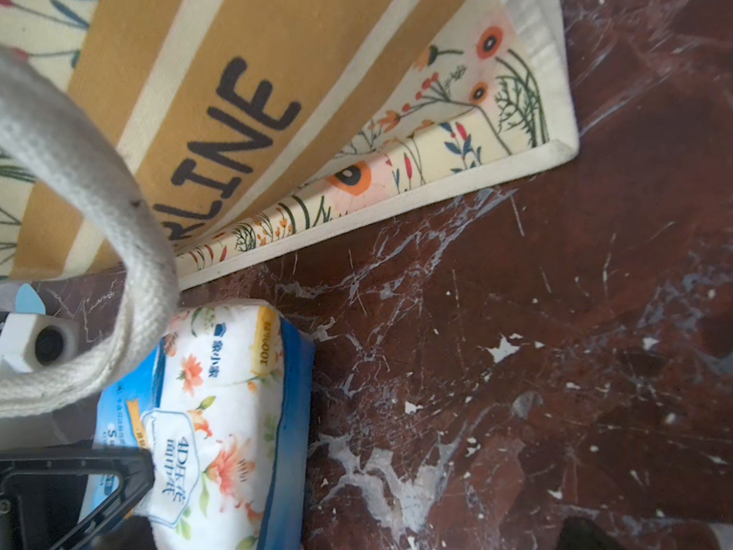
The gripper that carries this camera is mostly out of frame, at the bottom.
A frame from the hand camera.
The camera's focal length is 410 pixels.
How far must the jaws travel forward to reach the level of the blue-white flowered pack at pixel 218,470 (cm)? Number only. 5.7
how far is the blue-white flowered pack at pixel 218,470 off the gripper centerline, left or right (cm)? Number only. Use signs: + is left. 5.5
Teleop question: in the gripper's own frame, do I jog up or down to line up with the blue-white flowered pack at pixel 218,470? down
